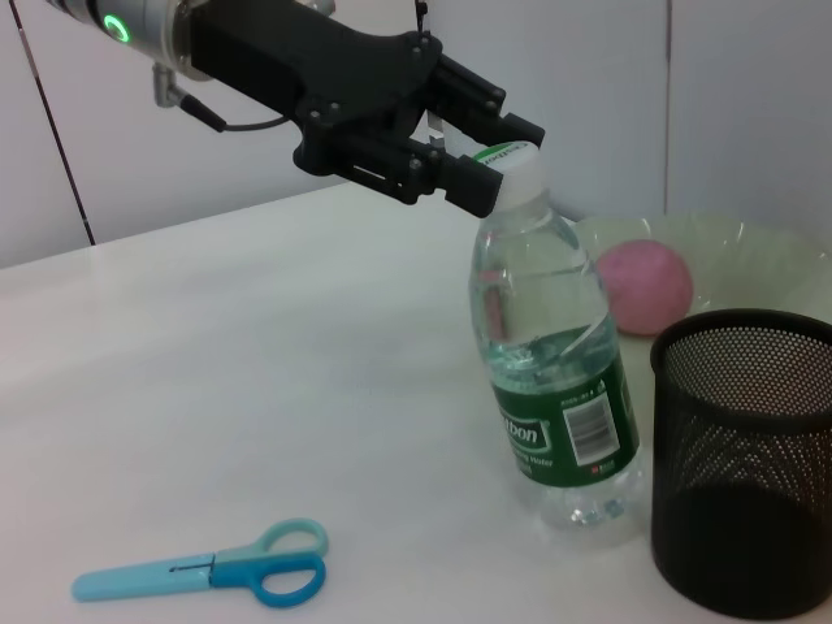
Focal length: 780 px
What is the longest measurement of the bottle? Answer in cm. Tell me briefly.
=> Probably 19.3cm.
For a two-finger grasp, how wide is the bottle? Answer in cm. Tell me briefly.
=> About 5.9cm, judging by the image.
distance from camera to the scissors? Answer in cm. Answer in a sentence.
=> It's 38.2cm away.
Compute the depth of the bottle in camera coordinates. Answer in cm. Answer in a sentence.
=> I'd estimate 33.9cm.
